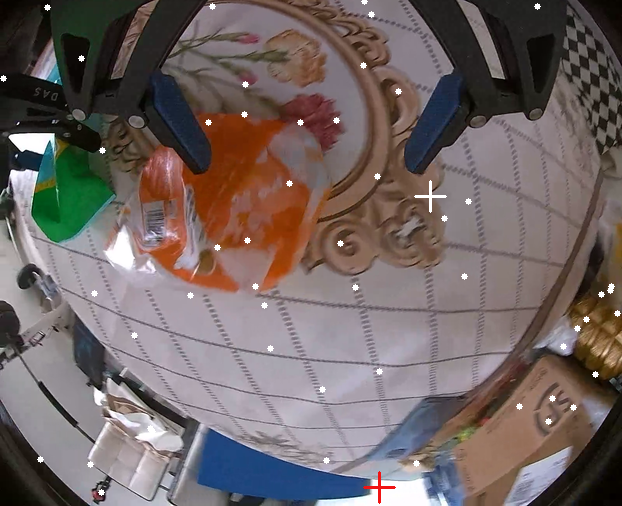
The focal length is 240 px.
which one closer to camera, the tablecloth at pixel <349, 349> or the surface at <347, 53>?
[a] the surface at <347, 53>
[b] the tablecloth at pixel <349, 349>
[a]
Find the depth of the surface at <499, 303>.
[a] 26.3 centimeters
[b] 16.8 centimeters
[b]
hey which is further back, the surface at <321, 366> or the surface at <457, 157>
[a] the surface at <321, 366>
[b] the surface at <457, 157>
[a]
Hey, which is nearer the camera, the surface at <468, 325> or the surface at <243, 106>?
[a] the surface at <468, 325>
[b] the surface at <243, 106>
[b]
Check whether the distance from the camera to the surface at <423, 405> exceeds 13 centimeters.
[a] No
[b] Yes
[b]
